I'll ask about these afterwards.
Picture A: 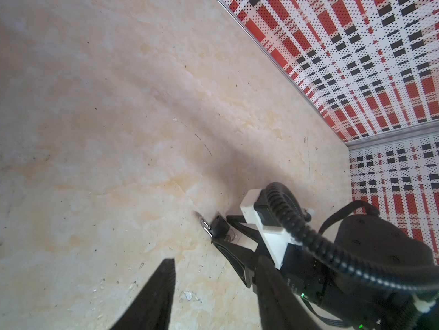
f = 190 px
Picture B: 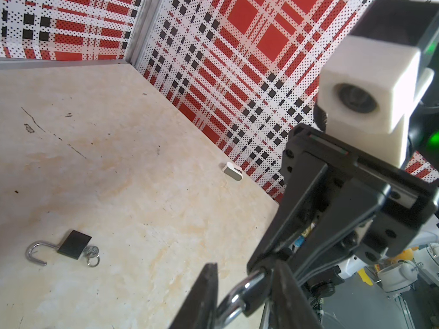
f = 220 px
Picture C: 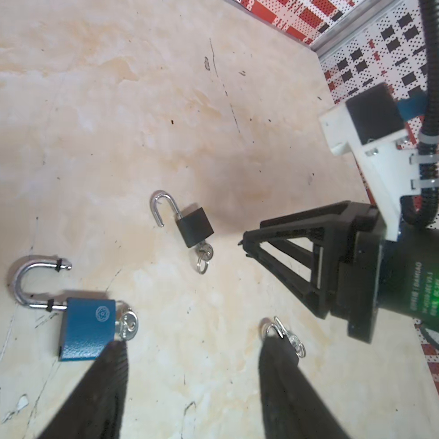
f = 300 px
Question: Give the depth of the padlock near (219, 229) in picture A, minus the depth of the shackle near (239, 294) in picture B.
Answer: 203 mm

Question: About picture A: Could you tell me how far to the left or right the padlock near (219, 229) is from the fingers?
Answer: Right 9 mm

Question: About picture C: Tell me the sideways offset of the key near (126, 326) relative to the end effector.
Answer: Left 49 mm

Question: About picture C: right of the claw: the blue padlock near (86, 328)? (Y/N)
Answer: N

